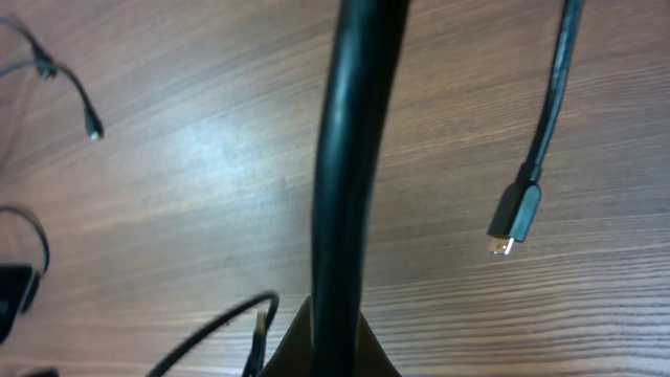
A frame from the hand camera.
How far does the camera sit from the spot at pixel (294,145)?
About 38.7 cm.

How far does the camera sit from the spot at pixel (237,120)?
About 40.5 cm.

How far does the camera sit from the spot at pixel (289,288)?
About 40.3 cm.

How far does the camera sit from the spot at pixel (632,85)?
About 29.3 cm.

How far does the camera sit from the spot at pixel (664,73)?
About 28.7 cm.

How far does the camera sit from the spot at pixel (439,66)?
About 33.7 cm.

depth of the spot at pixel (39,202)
About 51.2 cm.

